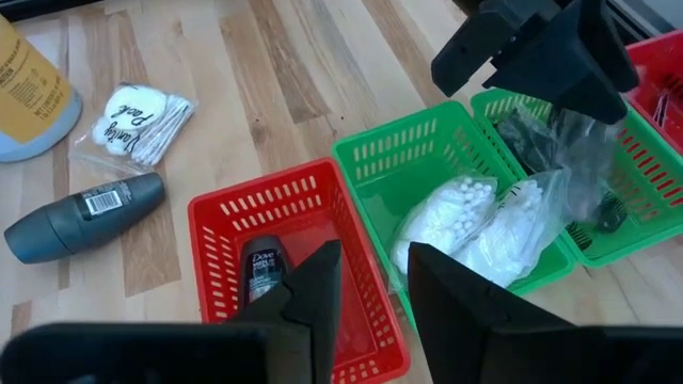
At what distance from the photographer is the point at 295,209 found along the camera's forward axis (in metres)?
0.292

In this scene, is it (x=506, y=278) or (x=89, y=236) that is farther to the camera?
(x=89, y=236)

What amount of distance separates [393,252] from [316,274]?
5.85 inches

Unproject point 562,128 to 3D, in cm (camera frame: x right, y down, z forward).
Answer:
(18.0, -5.3, 28.1)

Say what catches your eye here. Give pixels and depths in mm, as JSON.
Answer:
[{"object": "green bin", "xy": [467, 134], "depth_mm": 276}]

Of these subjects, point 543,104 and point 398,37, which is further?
point 398,37

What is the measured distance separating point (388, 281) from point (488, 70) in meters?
0.273

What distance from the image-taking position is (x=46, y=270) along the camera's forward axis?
29.1 centimetres

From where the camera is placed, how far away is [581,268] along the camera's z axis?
273 millimetres

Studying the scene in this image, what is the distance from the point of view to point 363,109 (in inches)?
13.91

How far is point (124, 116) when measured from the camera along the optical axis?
332 mm

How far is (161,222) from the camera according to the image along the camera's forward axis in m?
0.306

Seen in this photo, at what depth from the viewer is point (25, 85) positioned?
0.305 meters

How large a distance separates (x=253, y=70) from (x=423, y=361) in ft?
1.083

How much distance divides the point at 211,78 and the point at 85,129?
0.139m

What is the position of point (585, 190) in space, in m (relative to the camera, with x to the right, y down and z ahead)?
(0.192, -0.003, 0.273)

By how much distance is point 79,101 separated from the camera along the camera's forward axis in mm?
365

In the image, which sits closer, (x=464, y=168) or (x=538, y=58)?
(x=538, y=58)
